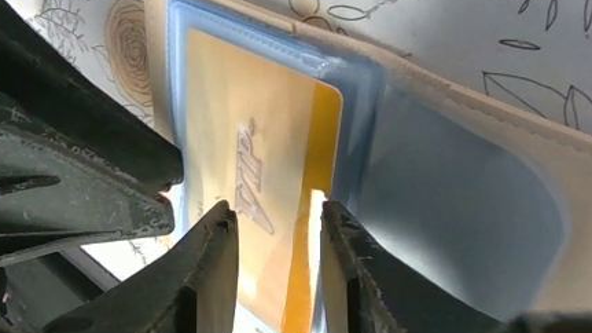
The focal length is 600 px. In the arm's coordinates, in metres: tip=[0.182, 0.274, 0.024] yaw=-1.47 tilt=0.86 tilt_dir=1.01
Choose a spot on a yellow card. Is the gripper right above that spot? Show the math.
Yellow card: pixel (261, 127)
Where the gripper would land: (300, 201)
Error right in the image ≈ -0.013 m
Error up in the image ≈ 0.017 m
Image right, in the arm's axes = (cos(yaw), sin(yaw)) = (cos(-1.47), sin(-1.47)) = (0.101, -0.995)
Image up, in the arm's axes = (-sin(yaw), cos(yaw)) = (0.995, 0.101)
Move = error right × image right + error up × image up = -0.013 × (0.101, -0.995) + 0.017 × (0.995, 0.101) = (0.016, 0.015) m
Goal = tip + move = (0.182, 0.274) + (0.016, 0.015) = (0.198, 0.289) m
Length of the move = √(0.016² + 0.015²) = 0.022 m
Lined up (within 0.02 m)? 0.022 ≥ 0.02, so no
